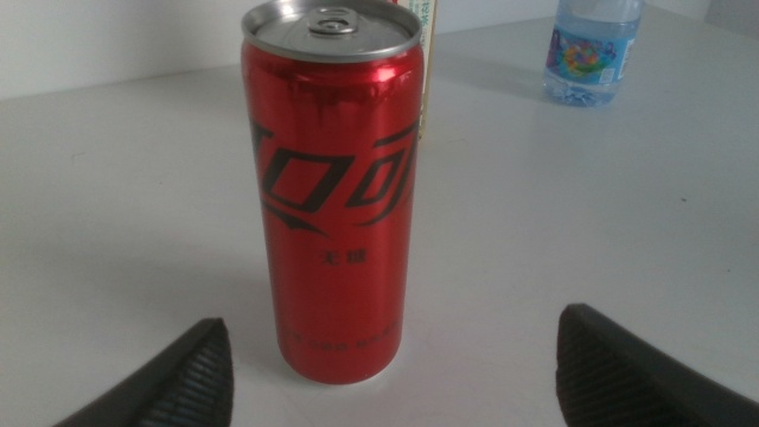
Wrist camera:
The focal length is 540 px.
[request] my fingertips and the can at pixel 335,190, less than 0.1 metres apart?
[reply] yes
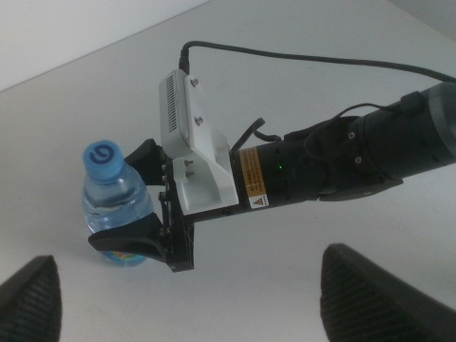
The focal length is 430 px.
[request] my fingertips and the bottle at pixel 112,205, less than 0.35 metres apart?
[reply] yes
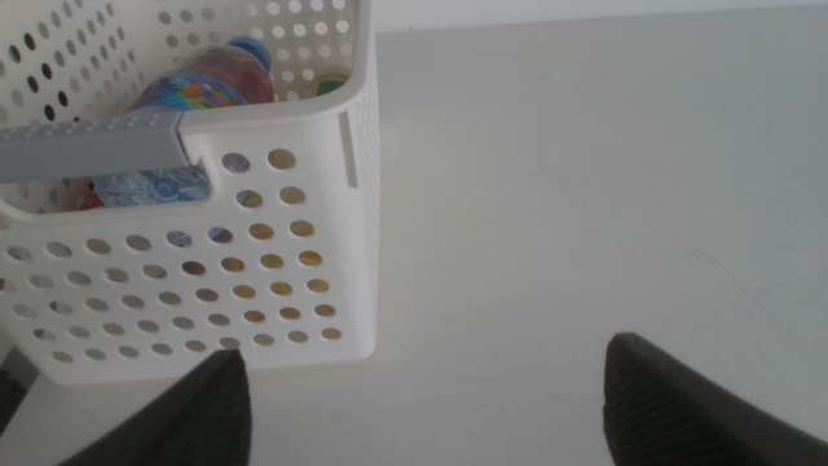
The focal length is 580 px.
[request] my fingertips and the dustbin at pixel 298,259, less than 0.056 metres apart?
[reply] no
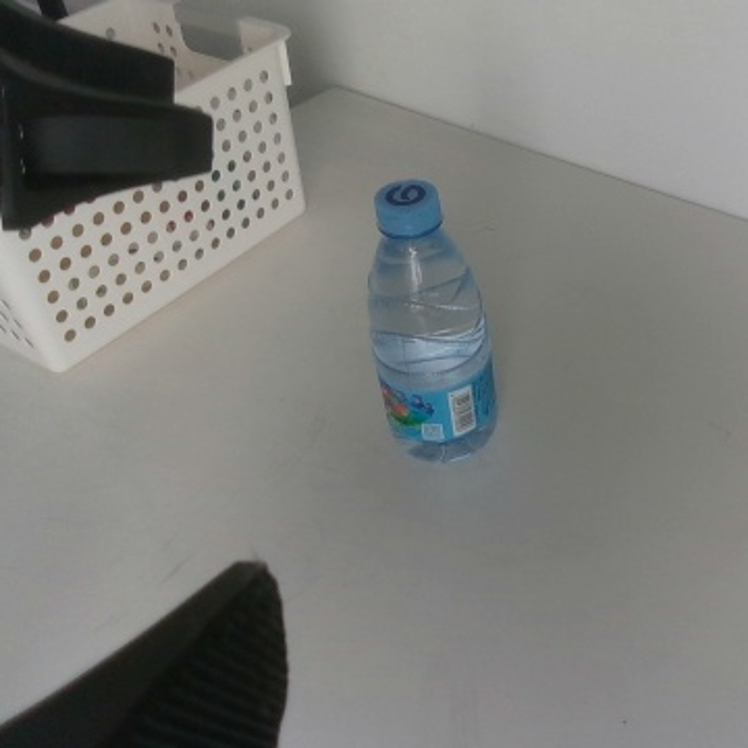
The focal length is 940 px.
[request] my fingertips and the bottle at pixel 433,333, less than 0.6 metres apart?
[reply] yes
